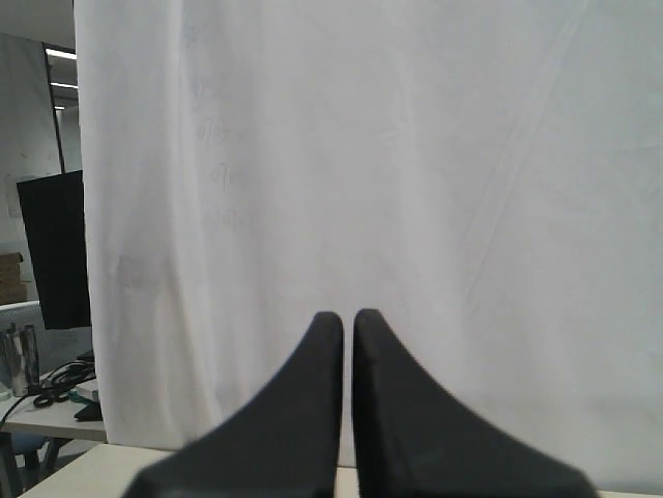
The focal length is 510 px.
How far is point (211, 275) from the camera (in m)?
0.829
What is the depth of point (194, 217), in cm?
82.6
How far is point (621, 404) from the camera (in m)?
0.652
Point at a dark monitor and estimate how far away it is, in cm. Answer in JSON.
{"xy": [52, 250], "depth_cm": 129.8}
